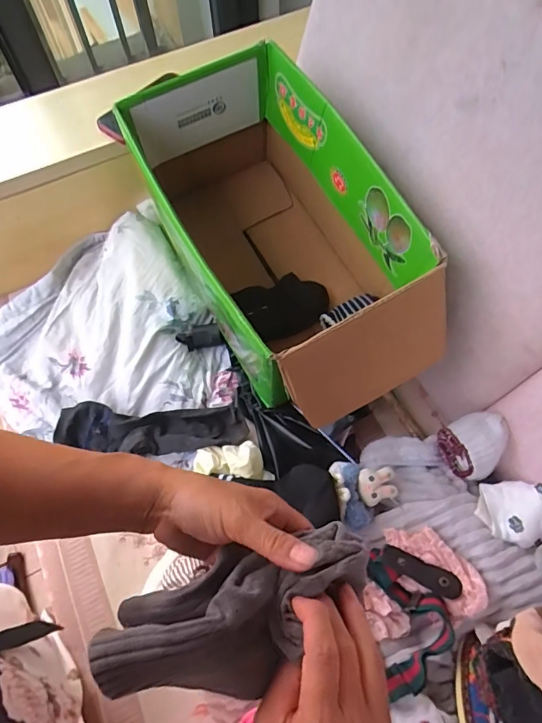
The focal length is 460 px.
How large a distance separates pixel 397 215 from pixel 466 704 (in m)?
0.547

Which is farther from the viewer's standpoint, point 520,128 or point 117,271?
point 117,271

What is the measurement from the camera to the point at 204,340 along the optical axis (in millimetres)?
752

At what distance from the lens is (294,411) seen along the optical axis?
0.691 meters

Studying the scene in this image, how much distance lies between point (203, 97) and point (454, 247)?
405 mm

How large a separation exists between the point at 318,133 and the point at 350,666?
2.034 feet

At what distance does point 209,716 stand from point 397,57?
33.81 inches

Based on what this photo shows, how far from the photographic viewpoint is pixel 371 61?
25.42 inches

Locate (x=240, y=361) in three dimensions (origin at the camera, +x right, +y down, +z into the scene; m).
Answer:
(-0.049, -0.001, 0.752)

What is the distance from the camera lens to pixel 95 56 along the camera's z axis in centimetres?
174.4

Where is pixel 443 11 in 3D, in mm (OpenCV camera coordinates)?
(197, -398, 526)

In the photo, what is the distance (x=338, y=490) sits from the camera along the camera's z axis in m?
0.573

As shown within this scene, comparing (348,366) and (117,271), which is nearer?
(348,366)

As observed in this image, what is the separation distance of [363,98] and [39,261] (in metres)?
0.600

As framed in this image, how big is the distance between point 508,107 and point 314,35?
0.388 meters

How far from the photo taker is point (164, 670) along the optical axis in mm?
261

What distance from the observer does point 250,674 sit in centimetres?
27.9

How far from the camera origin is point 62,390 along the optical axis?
729 mm

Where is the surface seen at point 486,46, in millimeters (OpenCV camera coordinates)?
(227, -332, 487)

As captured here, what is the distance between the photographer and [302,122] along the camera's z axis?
658mm

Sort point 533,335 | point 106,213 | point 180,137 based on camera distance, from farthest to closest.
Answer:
point 106,213, point 180,137, point 533,335

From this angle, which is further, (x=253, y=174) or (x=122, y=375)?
(x=253, y=174)

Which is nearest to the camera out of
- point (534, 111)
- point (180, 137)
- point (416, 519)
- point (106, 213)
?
point (534, 111)
